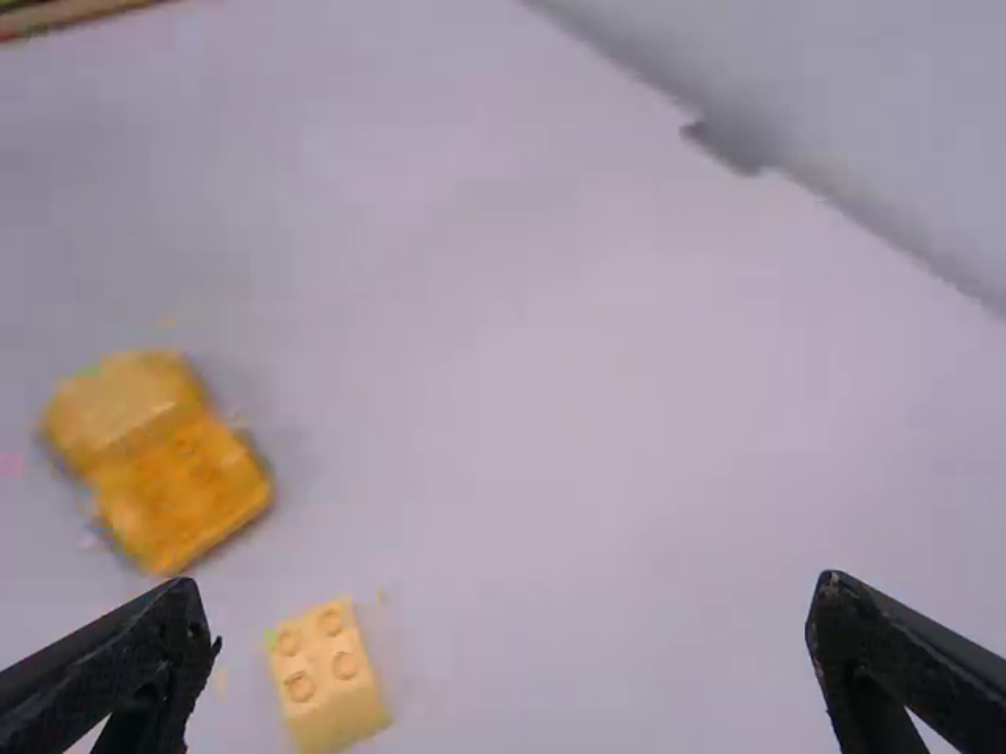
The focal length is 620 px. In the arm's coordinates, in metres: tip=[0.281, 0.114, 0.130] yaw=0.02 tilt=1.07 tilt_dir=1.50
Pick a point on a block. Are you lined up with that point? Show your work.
Block: pixel (334, 706)
Going straight down, the gripper lands at: (441, 729)
Error right in the image ~ -0.039 m
Error up in the image ~ 0.005 m
Image right, in the arm's axes = (cos(yaw), sin(yaw)) = (cos(0.02), sin(0.02)) = (1.000, 0.020)
Image up, in the arm's axes = (-sin(yaw), cos(yaw)) = (-0.020, 1.000)
Move = error right * image right + error up * image up = -0.039 * (1.000, 0.020) + 0.005 * (-0.020, 1.000) = (-0.039, 0.004) m
Goal = tip + move = (0.281, 0.114) + (-0.039, 0.004) = (0.242, 0.118) m
Distance to move = sqrt((-0.039)**2 + 0.004**2) = 0.039 m
Lined up (within 0.02 m)? 0.039 >= 0.02, so no
